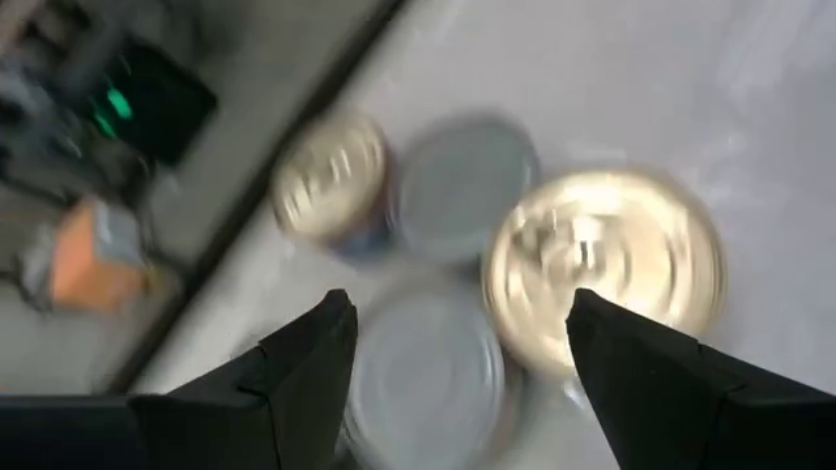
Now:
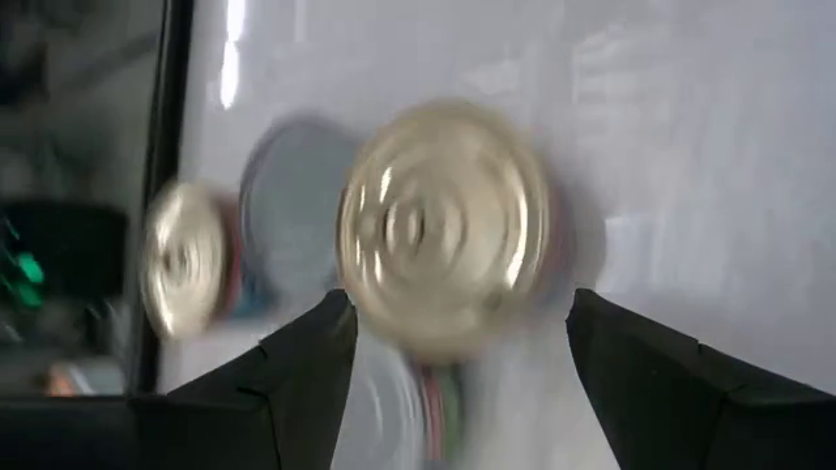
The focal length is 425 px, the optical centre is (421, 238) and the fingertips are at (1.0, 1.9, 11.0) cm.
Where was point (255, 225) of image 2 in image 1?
[409, 188]
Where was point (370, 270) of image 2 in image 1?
[510, 280]
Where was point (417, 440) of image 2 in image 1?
[494, 420]
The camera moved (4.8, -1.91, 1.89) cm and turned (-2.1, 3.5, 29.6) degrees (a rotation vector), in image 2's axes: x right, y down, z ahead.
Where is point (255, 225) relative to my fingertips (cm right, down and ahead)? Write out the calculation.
In image 1: (409, 188)
Lens distortion: small
Without the rotation = (409, 188) rotated by (2.1, -3.5, -29.6) degrees = (357, 192)
Parallax in x = 357 - 255 = 102 px
Pixels from centre = 357 - 421 = -64 px
Depth = (focal length · move right - pixels from centre · move ahead) / parallax = (425 · 4.8 - (-64) · 1.89) / 102 = (2040 - (-120.96)) / 102 = 2160.96 / 102 = 21.2 cm
Right of the camera = (x - centre x) · depth / focal length = (255 - 421) · 21.2 / 425 = -8.3 cm
Down from the camera = (y - centre y) · depth / focal length = (225 - 238) · 21.2 / 425 = -0.6 cm
From the fingertips = (right, down, depth) - fingertips = (-8.3, -0.6, 21.2) - (1.0, 1.9, 11.0) = (-9.3, -2.5, 10.2) cm
Between the fingers? no
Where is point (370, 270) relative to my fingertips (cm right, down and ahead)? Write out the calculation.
In image 1: (510, 280)
Lens distortion: small
Without the rotation = (510, 280) rotated by (2.1, -3.5, -29.6) degrees = (489, 222)
Parallax in x = 489 - 370 = 119 px
Pixels from centre = 489 - 421 = 68 px
Depth = (focal length · move right - pixels from centre · move ahead) / parallax = (425 · 4.8 - 68 · 1.89) / 119 = (2040 - 128.52) / 119 = 1911.48 / 119 = 16.1 cm
Right of the camera = (x - centre x) · depth / focal length = (370 - 421) · 16.1 / 425 = -1.9 cm
Down from the camera = (y - centre y) · depth / focal length = (270 - 238) · 16.1 / 425 = 1.2 cm
From the fingertips = (right, down, depth) - fingertips = (-1.9, 1.2, 16.1) - (1.0, 1.9, 11.0) = (-2.9, -0.7, 5.1) cm
Between the fingers? no
